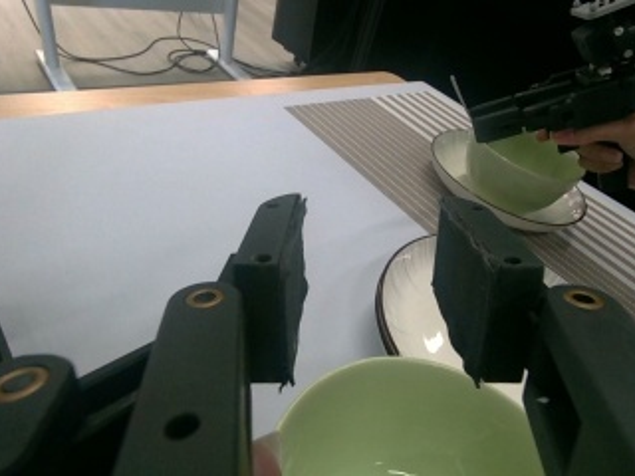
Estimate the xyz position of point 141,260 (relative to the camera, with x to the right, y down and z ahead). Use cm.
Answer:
(-12.1, 1.6, 30.6)

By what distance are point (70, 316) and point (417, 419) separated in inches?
8.18

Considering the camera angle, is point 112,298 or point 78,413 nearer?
point 78,413

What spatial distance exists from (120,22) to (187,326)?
2683mm

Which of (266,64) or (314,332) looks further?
(266,64)

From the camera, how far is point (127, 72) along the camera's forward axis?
1.904m

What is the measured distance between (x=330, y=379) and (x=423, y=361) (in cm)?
4.3

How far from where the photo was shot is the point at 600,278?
0.408 metres

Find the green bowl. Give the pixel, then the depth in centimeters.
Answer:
(520, 173), 39.0 centimeters

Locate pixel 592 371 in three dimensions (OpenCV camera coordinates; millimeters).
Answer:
(37, 18, 55)

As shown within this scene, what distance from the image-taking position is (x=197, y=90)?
0.550 meters

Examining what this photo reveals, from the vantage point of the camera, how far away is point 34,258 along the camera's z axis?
11.34 inches

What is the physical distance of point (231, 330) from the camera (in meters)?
0.066

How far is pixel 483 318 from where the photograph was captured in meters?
0.080

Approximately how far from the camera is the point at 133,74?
6.255 feet

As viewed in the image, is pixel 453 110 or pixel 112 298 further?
pixel 453 110

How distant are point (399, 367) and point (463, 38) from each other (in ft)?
5.165

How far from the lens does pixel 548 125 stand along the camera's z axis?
1.124ft
